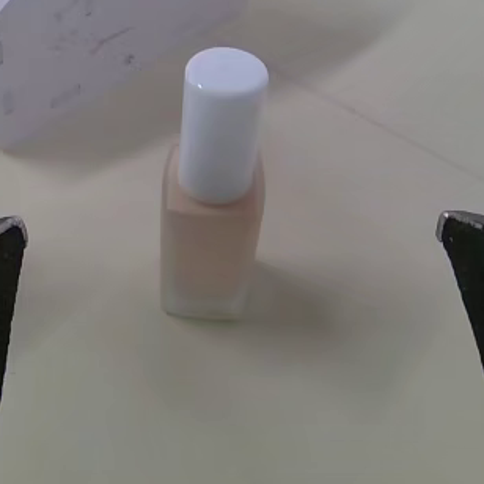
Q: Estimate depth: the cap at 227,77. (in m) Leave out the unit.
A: 0.173
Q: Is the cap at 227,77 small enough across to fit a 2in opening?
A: yes
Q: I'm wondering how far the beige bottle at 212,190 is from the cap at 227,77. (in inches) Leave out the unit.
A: 1.5
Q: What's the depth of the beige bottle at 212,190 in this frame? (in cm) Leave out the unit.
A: 19.4
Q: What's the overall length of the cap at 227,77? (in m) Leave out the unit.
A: 0.048
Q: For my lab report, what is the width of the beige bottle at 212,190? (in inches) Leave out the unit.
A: 1.3
